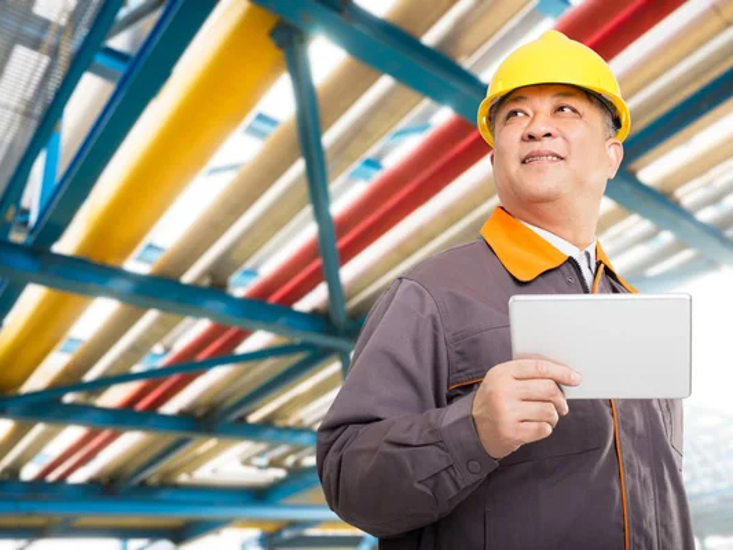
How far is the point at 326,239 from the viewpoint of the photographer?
490 centimetres

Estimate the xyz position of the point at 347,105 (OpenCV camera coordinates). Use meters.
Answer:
(-0.12, -1.03, 4.51)

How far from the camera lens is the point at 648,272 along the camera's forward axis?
22.3 feet

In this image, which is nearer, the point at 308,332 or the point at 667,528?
the point at 667,528

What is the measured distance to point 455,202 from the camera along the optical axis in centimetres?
552

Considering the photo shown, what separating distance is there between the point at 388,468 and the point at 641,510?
1.68ft

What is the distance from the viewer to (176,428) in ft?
30.0

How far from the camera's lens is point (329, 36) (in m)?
3.64

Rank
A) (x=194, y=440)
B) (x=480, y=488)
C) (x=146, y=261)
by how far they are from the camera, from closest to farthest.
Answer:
(x=480, y=488)
(x=146, y=261)
(x=194, y=440)

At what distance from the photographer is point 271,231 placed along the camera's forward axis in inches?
225

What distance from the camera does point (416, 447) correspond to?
4.01 ft

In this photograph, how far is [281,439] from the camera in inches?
403

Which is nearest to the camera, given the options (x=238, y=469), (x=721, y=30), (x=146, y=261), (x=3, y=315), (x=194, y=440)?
(x=721, y=30)

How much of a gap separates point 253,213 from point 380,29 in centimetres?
220

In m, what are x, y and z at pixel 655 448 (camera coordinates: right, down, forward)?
(0.58, 0.35, 1.51)

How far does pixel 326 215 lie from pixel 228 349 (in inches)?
124

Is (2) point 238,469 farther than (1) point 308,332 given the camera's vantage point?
Yes

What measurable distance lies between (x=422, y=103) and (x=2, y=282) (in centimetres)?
340

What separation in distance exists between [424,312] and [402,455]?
325 mm

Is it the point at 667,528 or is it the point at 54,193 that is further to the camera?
the point at 54,193

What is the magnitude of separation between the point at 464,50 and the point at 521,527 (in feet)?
11.1

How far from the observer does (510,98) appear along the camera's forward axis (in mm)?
1813

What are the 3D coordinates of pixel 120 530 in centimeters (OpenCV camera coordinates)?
(-485, 502, 1465)
